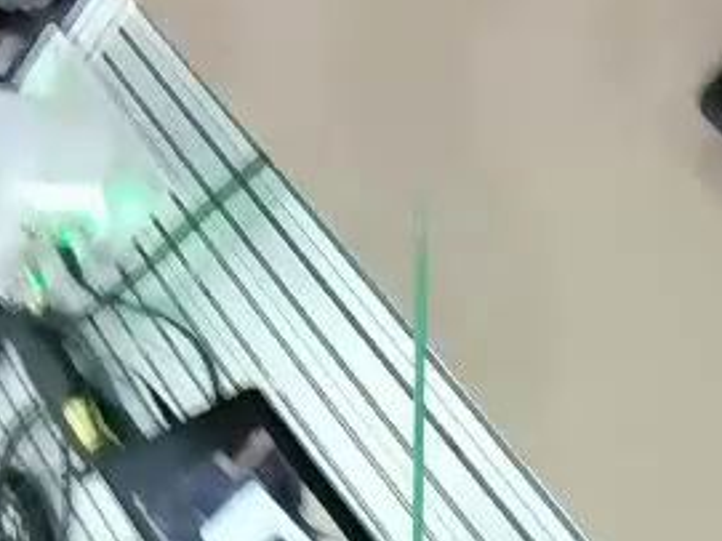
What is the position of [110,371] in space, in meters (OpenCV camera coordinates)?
(-0.229, 0.090, 0.848)

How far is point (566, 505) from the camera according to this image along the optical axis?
47.9 cm

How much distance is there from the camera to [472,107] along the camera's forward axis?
0.522 metres

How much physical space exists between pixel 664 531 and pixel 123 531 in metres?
0.564

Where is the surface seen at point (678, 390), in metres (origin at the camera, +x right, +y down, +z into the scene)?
(0.157, 0.058, 0.453)

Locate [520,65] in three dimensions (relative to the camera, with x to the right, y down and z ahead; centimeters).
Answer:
(8.6, -11.3, 50.9)

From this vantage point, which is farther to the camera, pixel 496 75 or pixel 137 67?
pixel 137 67

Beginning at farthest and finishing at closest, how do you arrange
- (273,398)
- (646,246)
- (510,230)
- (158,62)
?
1. (158,62)
2. (273,398)
3. (510,230)
4. (646,246)

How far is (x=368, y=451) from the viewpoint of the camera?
70.5 centimetres

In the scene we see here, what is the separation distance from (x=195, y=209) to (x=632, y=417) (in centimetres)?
44.6

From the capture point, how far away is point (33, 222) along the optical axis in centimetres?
81.1

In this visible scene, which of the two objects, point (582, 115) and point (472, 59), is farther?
point (472, 59)

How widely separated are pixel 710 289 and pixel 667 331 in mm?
31

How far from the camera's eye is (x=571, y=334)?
19.10 inches

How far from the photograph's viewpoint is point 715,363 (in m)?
0.444

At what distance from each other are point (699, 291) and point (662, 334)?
0.029 m

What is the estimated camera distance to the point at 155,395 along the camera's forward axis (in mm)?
818

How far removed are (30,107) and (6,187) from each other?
3.03 inches

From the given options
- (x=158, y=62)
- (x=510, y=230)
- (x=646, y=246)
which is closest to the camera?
(x=646, y=246)

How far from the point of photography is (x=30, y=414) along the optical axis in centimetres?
88.4

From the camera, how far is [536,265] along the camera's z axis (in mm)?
497

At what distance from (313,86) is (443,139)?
3.85 inches

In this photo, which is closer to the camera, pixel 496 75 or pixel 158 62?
pixel 496 75
